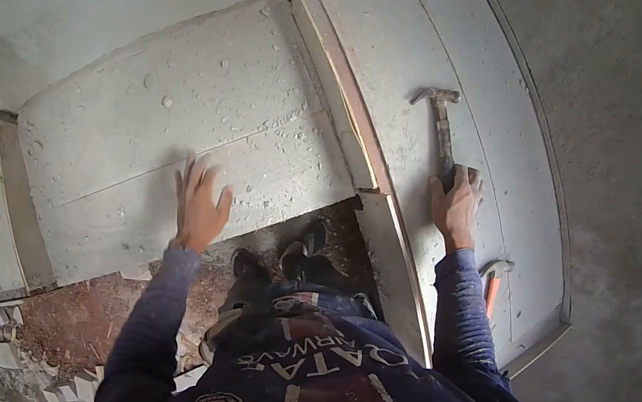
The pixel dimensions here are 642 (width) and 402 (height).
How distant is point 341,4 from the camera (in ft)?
1.831

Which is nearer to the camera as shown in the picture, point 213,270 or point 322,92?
point 322,92

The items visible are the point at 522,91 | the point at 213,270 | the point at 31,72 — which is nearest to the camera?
the point at 31,72

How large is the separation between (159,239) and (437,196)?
579mm

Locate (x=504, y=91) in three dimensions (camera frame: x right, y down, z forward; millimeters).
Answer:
(451, -235, 629)

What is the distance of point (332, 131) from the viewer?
674 millimetres

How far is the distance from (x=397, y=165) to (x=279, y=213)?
26.1 cm

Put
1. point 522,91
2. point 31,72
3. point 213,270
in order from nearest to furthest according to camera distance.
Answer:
point 31,72 → point 522,91 → point 213,270

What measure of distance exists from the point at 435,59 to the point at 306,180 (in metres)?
0.386

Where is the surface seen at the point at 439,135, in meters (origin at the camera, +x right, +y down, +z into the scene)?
(0.238, -0.121, 0.586)

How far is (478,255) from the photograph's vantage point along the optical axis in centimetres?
63.2

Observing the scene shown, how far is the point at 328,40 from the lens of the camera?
1.866ft

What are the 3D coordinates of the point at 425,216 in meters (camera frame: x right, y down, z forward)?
(0.207, 0.035, 0.605)

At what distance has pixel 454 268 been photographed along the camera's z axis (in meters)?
0.474

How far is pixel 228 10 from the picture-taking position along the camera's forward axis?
2.004 ft

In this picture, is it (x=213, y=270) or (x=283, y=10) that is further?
(x=213, y=270)

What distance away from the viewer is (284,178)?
66.4 centimetres

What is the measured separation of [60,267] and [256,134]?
0.606 m

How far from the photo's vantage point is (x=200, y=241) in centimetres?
48.1

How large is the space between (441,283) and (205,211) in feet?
1.357

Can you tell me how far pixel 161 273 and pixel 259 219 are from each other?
0.261 metres

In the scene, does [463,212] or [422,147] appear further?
[422,147]

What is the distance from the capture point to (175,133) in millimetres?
622
